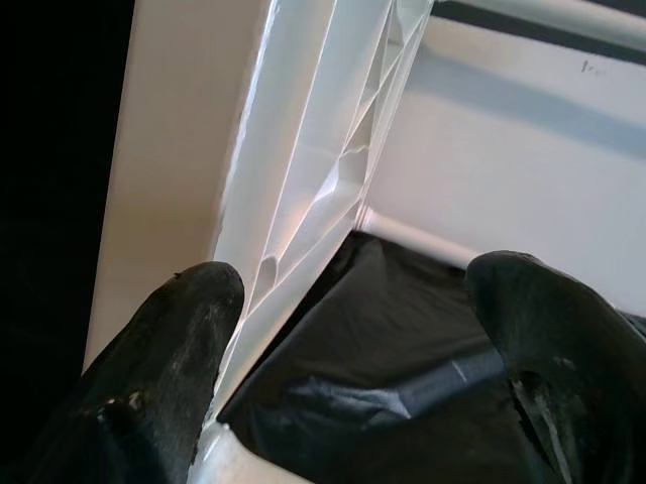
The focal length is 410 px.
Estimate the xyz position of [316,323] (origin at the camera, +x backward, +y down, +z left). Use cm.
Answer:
(-30.6, 6.6, 0.6)

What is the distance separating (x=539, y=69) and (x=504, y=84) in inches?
1.77

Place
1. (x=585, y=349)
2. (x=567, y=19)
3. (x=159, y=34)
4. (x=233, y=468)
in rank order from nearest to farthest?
(x=585, y=349), (x=159, y=34), (x=233, y=468), (x=567, y=19)

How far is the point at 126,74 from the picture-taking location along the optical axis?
107mm

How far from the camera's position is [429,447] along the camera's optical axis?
0.754 ft

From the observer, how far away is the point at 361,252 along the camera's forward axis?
51.1cm

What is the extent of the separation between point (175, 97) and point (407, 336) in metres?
0.278

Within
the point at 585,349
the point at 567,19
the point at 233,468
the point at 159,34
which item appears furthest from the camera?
the point at 567,19

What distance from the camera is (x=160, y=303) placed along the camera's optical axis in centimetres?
7.5

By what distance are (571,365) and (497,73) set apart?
56.1 cm

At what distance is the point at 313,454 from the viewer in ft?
0.675

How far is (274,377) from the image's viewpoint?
23.8 centimetres

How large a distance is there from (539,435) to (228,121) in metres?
0.097

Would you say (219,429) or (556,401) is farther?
(219,429)

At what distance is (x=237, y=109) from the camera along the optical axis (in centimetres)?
10.3

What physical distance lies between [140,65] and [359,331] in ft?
0.836

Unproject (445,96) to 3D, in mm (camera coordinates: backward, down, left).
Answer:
(-554, -189, -166)

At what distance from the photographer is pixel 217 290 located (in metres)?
0.084

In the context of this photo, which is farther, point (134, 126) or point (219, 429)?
point (219, 429)

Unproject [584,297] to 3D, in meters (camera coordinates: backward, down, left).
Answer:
(-0.068, 0.011, -0.044)

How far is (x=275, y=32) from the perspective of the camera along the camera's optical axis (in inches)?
3.92

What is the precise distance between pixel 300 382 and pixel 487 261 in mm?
175

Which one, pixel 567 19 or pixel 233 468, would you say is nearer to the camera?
pixel 233 468
